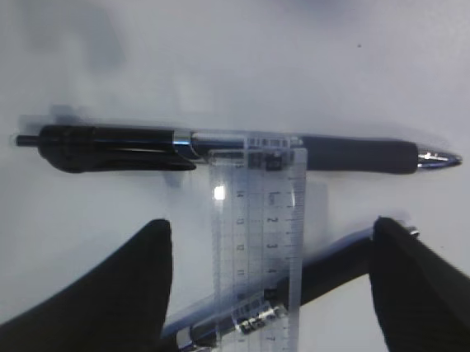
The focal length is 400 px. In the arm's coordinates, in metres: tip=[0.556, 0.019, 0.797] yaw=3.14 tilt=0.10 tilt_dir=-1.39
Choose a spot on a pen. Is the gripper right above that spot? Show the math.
Pen: pixel (76, 149)
Going straight down, the gripper lands at: (271, 216)
Gap right in the image ≈ -0.064 m
Gap up in the image ≈ 0.025 m
Image right, in the arm's axes = (cos(yaw), sin(yaw)) = (cos(3.14), sin(3.14)) = (-1.000, 0.002)
Image up, in the arm's axes = (-sin(yaw), cos(yaw)) = (-0.002, -1.000)
Move = gap right × image right + gap up × image up = -0.064 × (-1.000, 0.002) + 0.025 × (-0.002, -1.000) = (0.064, -0.025) m
Target = tip + move = (0.556, 0.019) + (0.064, -0.025) = (0.620, -0.006) m
Length of the move = √(0.064² + (-0.025)²) = 0.069 m
Lined up (within 0.02 m)? 0.069 ≥ 0.02, so no
